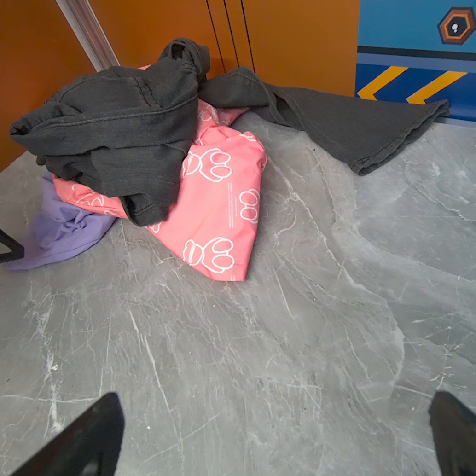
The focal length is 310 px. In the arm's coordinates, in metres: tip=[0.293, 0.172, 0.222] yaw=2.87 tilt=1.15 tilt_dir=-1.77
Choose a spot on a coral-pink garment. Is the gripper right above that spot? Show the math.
Coral-pink garment: pixel (208, 230)
Going straight down, the gripper lands at: (314, 462)
Gap right in the picture ~ -0.106 m
Gap up in the picture ~ 0.212 m
Picture right, in the arm's axes = (cos(yaw), sin(yaw)) = (cos(2.87), sin(2.87)) = (-0.963, 0.268)
Picture up, in the arm's axes = (-sin(yaw), cos(yaw)) = (-0.268, -0.963)
Move = gap right * picture right + gap up * picture up = -0.106 * (-0.963, 0.268) + 0.212 * (-0.268, -0.963) = (0.045, -0.233) m
New position = tip + move = (0.293, 0.172) + (0.045, -0.233) = (0.338, -0.061) m
Length of the move = sqrt(0.045**2 + (-0.233)**2) = 0.237 m
Lined up (within 0.02 m)? 0.237 >= 0.02, so no
